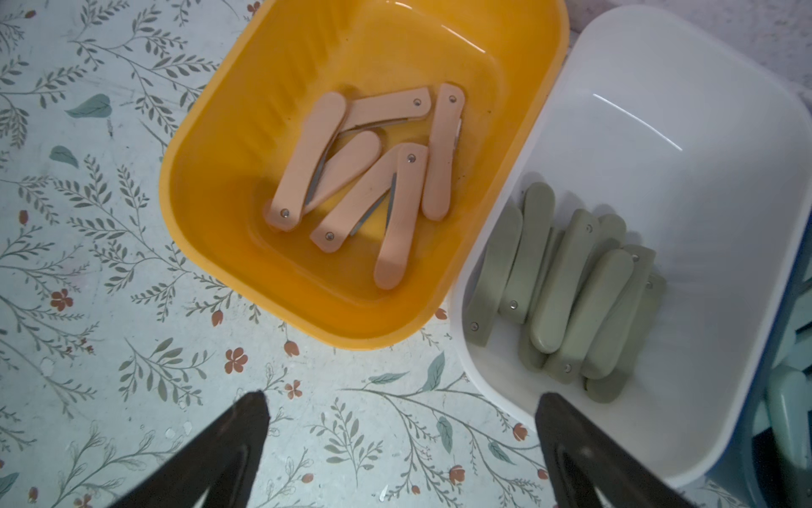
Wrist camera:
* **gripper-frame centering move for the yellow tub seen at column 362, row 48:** left by 3.5 cm, up by 12.0 cm
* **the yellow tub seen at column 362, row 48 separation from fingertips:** 24.3 cm
